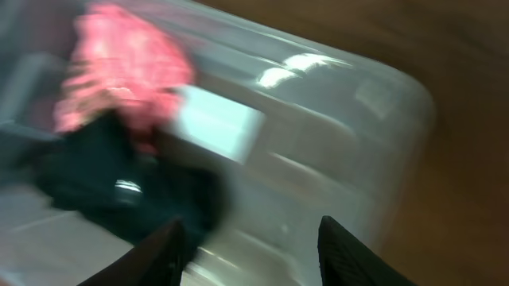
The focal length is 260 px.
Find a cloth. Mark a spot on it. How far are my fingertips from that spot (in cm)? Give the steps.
Where the fingertips would meet: pixel (251, 236), depth ≈ 9.5 cm
Cloth: pixel (130, 67), depth ≈ 30.4 cm
Ahead = object depth - fingertip depth = 30.4 - 9.5 = 20.9 cm
Right of the fingertips ≈ -14.4 cm
Down from the fingertips ≈ -12.2 cm
Total distance = sqrt(ahead^2 + right^2 + down^2) = sqrt(20.9^2 + (-14.4)^2 + (-12.2)^2) = 28.2 cm
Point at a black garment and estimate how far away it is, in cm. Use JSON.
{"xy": [96, 161], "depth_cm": 28.0}
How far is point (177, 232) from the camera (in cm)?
8.8
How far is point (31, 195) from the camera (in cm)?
36.4
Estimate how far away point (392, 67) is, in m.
0.322
